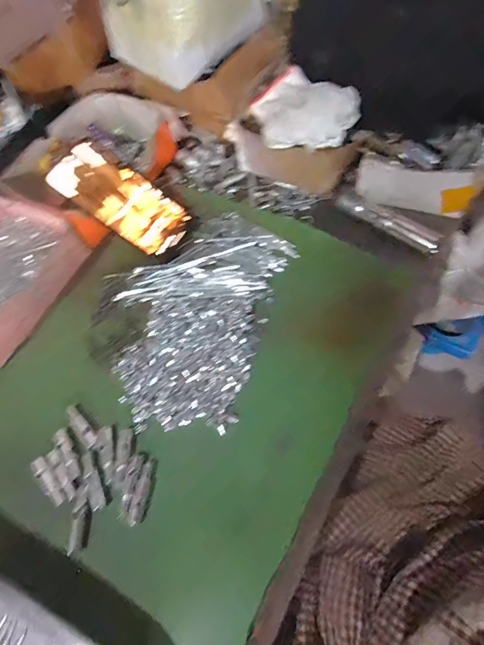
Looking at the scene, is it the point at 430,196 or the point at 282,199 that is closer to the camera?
the point at 430,196

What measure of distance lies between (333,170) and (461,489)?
39.2 cm

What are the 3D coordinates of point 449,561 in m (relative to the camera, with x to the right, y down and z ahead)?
(0.193, 0.223, 0.346)

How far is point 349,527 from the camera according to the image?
1.364 feet

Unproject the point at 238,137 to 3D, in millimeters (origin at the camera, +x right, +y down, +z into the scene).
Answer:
(-4, -228, 457)

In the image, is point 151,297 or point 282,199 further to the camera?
point 282,199

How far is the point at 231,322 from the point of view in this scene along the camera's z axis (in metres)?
0.396

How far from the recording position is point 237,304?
1.329 ft

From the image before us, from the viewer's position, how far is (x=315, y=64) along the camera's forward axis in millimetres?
469

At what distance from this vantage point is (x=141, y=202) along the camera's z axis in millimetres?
435

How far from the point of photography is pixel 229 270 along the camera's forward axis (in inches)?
16.64

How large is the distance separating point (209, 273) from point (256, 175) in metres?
0.155

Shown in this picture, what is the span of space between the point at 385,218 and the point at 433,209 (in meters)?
0.064

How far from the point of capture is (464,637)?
0.253m

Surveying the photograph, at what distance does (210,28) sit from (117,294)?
11.68 inches

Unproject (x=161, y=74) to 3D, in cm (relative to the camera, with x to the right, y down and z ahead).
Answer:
(-9.2, -28.2, 42.2)

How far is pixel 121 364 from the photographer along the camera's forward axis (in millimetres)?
392

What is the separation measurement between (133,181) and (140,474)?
1.065 feet

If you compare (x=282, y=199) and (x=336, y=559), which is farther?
(x=282, y=199)

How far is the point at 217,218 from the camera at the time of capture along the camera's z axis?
45.7cm

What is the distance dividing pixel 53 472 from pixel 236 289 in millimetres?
255
